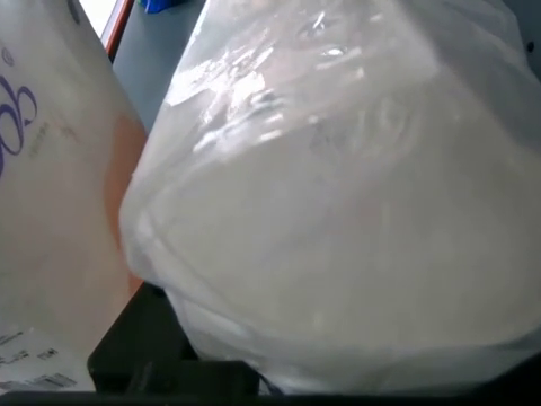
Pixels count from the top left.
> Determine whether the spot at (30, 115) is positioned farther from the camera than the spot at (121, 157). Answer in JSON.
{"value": false}
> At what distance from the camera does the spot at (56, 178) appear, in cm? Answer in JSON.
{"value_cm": 13.3}
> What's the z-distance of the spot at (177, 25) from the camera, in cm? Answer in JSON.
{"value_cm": 39.5}
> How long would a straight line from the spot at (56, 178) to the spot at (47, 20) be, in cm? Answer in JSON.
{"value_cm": 5.7}
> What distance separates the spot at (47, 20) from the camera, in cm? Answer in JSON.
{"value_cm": 13.7}
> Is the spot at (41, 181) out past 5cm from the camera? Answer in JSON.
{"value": true}
